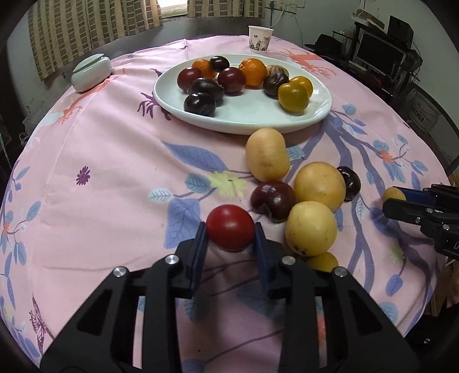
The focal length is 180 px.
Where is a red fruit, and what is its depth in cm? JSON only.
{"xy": [230, 227], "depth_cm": 10.3}
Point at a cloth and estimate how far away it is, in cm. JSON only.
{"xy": [115, 172], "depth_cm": 15.7}
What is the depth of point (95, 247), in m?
0.11
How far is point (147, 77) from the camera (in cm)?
30.3
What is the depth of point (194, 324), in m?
0.09
